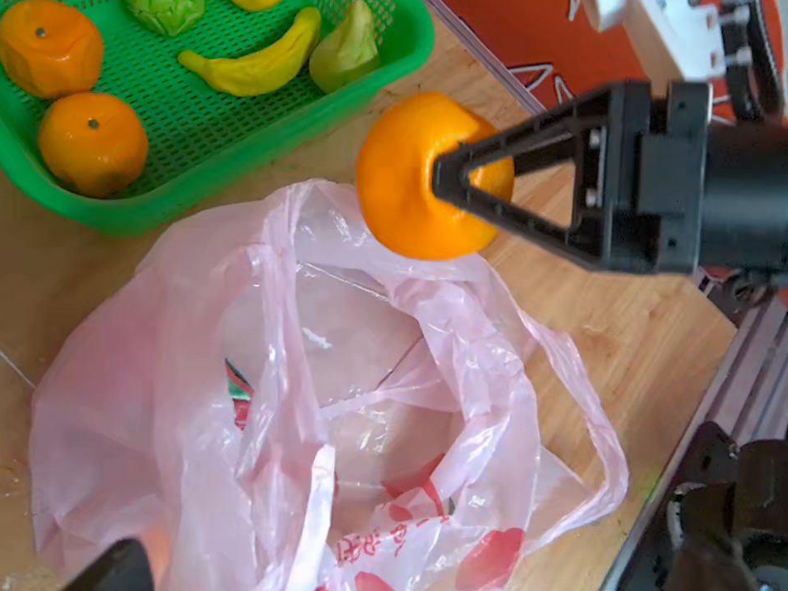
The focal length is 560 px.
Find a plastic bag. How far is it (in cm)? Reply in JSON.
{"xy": [287, 406], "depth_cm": 18.5}
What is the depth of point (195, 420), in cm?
22.3
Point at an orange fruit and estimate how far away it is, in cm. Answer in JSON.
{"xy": [424, 127], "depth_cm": 24.8}
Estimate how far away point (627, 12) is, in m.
0.247
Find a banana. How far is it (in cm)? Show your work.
Pixel: (253, 75)
Edges: (204, 79), (317, 39)
Size in the image = √((317 − 204)² + (79 − 39)²) = 120 px
True size ≈ 11.8 cm
Depth = focal length × true size ÷ size in the image = 560 × 11.8 ÷ 120 = 55.1 cm
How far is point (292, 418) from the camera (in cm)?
18.4
